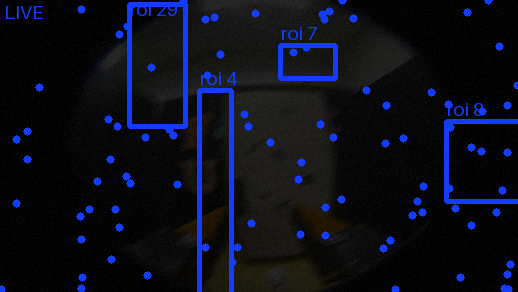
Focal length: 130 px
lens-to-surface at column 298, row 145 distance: 0.41 m.
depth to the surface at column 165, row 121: 0.95 m.
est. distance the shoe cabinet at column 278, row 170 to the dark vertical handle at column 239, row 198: 0.16 m.
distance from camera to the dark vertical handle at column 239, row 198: 0.39 m.
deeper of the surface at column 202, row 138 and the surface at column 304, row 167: The surface at column 202, row 138.
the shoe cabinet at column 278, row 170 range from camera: 0.40 m.
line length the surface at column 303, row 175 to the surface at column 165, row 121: 1.22 m.
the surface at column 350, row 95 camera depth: 0.99 m.
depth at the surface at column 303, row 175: 0.40 m.
